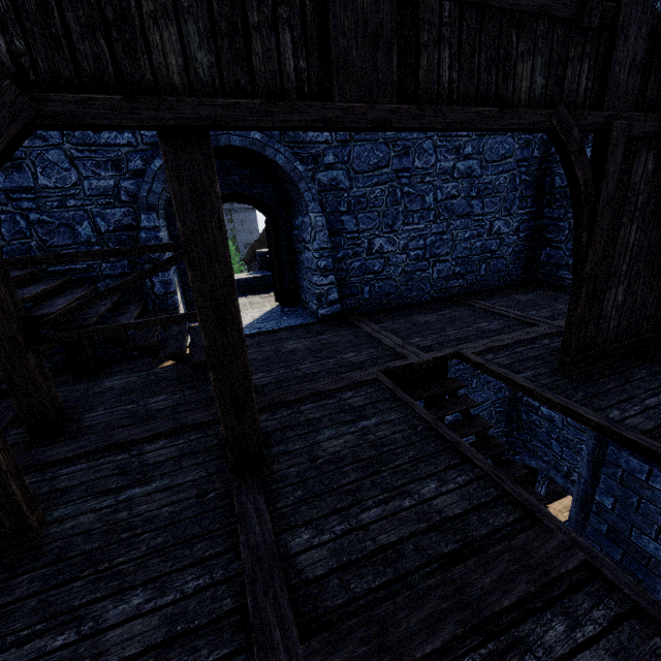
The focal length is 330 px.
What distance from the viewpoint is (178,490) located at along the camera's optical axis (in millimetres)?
3176

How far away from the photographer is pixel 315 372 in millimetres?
5305

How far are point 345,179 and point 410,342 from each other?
12.2ft

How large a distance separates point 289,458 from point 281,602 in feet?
4.58

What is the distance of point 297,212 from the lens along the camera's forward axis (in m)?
7.41

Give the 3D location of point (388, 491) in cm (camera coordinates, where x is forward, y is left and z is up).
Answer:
(299, -53, -145)

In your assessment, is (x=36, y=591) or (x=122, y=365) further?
(x=122, y=365)

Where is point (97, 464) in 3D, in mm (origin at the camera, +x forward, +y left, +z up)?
(3613, 2546, -1462)

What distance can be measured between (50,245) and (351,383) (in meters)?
5.55

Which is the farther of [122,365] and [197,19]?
[122,365]

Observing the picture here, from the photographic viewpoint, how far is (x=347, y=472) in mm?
3230

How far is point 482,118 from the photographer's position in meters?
2.97

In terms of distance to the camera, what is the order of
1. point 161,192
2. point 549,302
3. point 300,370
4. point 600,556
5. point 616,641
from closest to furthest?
point 616,641 → point 600,556 → point 300,370 → point 161,192 → point 549,302

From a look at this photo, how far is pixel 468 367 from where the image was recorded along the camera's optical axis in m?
9.90

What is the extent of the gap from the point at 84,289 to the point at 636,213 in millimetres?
7958

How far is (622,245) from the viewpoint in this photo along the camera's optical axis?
13.9 ft

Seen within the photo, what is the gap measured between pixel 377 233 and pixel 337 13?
212 inches

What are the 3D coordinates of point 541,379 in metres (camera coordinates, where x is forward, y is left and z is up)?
(4.60, -2.94, -0.68)

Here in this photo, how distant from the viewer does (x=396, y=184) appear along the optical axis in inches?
292

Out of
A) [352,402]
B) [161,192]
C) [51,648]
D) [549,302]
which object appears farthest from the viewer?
[549,302]

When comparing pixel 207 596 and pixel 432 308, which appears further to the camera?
pixel 432 308

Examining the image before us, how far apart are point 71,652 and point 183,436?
208 centimetres

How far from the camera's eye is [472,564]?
2.30 meters
